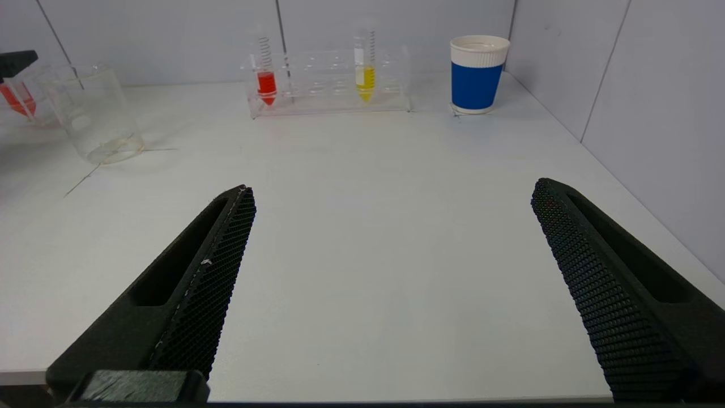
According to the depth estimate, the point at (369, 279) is 29 centimeters from the camera.
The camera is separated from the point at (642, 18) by 34 centimeters.
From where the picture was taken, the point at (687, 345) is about 7 centimeters away.
